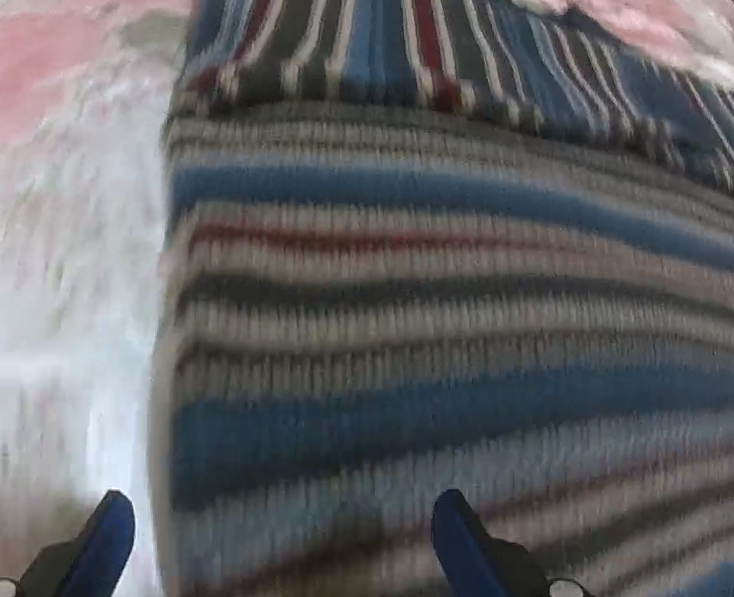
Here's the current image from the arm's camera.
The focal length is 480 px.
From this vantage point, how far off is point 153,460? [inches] approx. 5 inches
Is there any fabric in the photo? Yes, there is fabric in the photo.
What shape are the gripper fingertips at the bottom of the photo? They are narrow and elongated, with rounded tips.
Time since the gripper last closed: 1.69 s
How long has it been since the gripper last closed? It has been 1.69 s since the gripper last closed.
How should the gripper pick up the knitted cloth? Pinch a fold gently and lift slowly.
